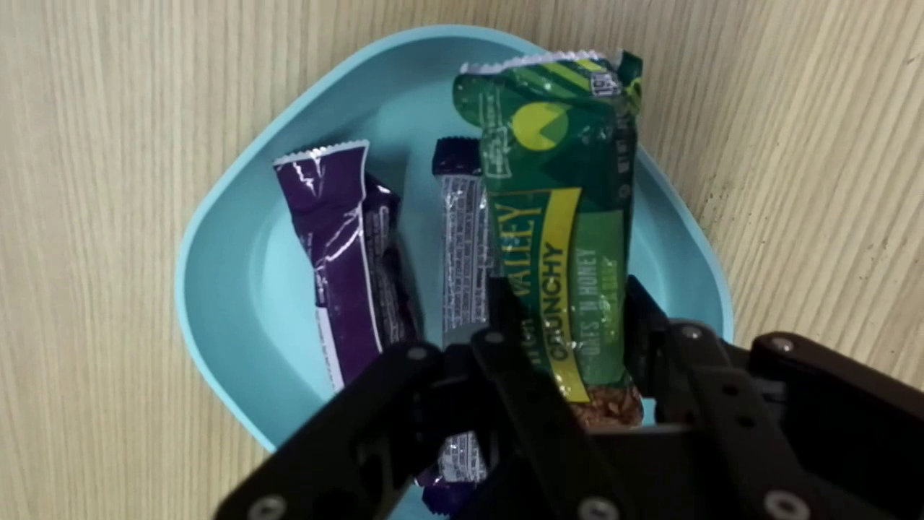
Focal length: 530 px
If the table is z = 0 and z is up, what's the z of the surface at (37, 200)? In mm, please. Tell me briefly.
Its height is 0 mm.
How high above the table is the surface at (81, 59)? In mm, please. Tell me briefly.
It's 0 mm up.
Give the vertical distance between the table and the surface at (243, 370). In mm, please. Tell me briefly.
It's 20 mm up.
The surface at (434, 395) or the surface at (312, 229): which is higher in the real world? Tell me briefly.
The surface at (434, 395) is higher.
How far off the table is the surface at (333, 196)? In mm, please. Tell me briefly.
Its height is 28 mm.
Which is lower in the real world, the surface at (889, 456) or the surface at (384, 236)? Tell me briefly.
It's the surface at (384, 236).
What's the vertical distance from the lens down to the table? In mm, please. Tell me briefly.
The camera is at 210 mm.
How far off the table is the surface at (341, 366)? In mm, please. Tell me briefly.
Its height is 40 mm.
